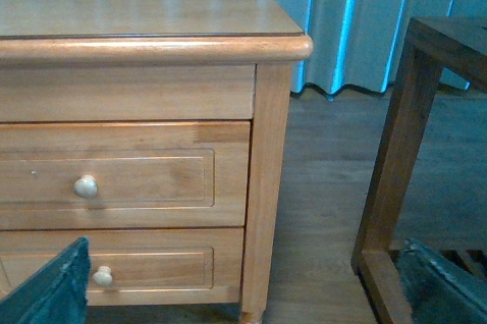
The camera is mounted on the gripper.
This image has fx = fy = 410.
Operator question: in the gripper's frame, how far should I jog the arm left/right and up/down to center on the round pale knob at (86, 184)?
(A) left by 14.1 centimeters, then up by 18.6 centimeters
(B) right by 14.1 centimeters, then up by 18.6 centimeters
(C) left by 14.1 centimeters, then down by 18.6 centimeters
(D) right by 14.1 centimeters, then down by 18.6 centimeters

(C)

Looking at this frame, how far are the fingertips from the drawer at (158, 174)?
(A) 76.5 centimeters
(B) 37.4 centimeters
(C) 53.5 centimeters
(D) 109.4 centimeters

(B)

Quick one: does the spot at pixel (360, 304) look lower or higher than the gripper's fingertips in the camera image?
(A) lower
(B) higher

(A)

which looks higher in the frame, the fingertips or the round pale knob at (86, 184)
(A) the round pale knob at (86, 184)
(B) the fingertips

(A)

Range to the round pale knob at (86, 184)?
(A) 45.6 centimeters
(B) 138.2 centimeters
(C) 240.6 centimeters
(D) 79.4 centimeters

(A)

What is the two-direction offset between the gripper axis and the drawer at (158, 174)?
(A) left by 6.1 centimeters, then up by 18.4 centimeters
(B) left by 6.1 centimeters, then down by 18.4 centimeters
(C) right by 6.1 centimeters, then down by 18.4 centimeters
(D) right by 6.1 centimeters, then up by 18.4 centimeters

(B)

